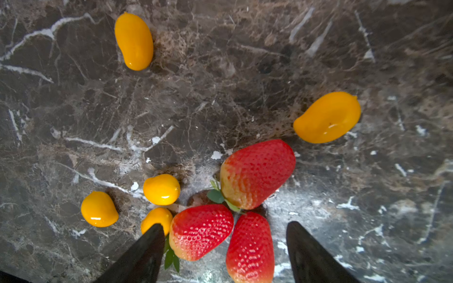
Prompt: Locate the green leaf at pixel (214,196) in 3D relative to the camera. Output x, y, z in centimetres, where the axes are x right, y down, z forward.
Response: (-0.9, 4.1, 12.3)

